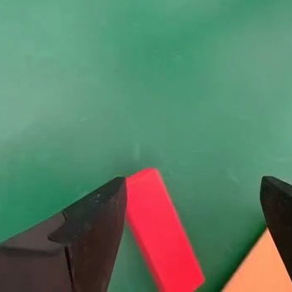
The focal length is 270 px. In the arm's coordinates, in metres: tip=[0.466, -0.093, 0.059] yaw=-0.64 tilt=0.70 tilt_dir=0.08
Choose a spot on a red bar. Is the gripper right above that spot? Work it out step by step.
Red bar: pixel (162, 230)
Spot straight below the gripper: (145, 187)
Gap right in the image: about 0.010 m
Gap up in the image: about -0.024 m
Image right, in the arm's axes = (cos(yaw), sin(yaw)) = (cos(-0.64), sin(-0.64)) = (0.802, -0.597)
Image up, in the arm's axes = (-sin(yaw), cos(yaw)) = (0.597, 0.802)
Move = gap right * image right + gap up * image up = 0.010 * (0.802, -0.597) + (-0.024) * (0.597, 0.802) = (-0.006, -0.025) m
Goal = tip + move = (0.466, -0.093) + (-0.006, -0.025) = (0.460, -0.118) m
Length of the move = sqrt((-0.006)^2 + (-0.025)^2) = 0.026 m
Lined up (within 0.02 m)? 0.026 >= 0.02, so no
